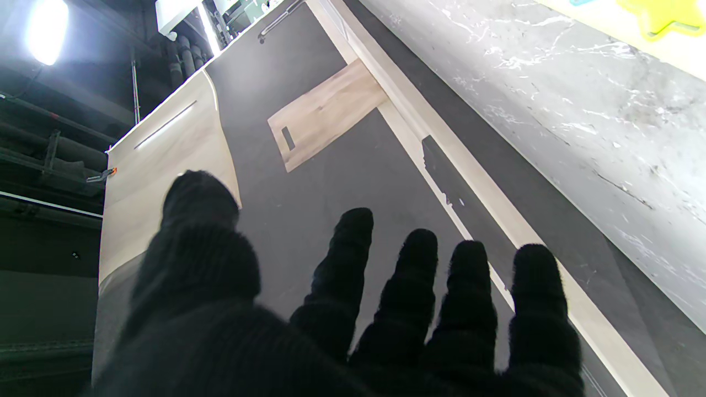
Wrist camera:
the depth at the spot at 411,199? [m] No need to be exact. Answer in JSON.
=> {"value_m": 0.58}
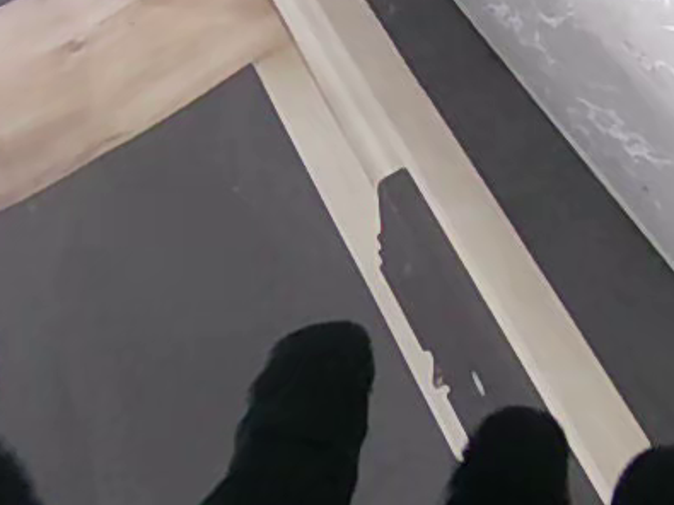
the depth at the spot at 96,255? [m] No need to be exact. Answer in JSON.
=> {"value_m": 0.65}
